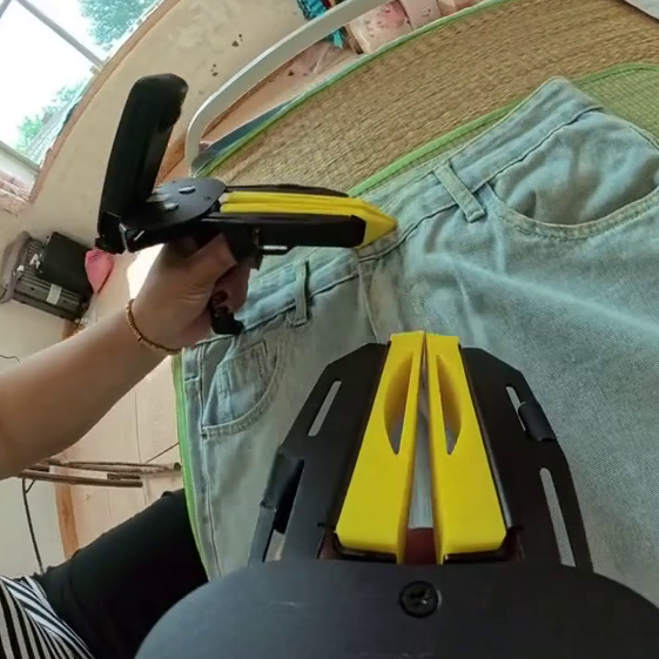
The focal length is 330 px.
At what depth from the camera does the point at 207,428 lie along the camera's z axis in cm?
27.8

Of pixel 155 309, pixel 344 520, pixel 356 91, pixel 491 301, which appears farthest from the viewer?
pixel 356 91

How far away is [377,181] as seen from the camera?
0.885 ft

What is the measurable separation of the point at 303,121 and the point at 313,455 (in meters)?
0.422

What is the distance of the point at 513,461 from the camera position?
0.209ft

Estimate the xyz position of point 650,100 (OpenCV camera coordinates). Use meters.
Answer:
(0.243, -0.201, 0.142)

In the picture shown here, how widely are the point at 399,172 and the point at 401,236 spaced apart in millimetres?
82

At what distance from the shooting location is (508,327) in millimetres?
154

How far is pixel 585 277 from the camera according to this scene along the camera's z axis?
5.53 inches

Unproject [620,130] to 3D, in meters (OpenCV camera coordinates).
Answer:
(0.176, -0.136, 0.133)

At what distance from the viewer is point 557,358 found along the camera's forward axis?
0.443 feet

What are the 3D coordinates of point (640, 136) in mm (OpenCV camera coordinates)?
(184, -130, 123)

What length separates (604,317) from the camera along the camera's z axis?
0.412 ft

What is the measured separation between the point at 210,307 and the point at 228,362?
0.058 meters

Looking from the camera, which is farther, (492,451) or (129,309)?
(129,309)

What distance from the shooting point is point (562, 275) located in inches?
5.83

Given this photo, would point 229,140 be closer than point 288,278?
No

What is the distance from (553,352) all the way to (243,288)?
21.2 centimetres

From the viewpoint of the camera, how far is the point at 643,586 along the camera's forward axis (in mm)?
77

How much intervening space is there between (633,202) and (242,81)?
0.482 m

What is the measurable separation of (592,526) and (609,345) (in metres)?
0.092

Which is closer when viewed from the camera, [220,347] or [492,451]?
[492,451]

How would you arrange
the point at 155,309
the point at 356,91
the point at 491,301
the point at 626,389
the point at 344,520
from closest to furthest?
the point at 344,520 < the point at 626,389 < the point at 491,301 < the point at 155,309 < the point at 356,91
